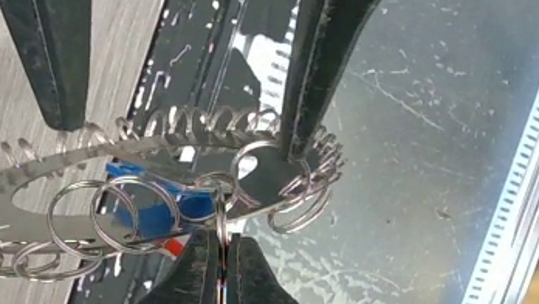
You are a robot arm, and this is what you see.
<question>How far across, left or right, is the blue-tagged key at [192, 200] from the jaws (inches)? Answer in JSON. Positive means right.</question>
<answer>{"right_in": -0.3}</answer>
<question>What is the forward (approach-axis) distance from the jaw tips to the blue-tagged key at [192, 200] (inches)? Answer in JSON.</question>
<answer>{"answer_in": 0.6}</answer>
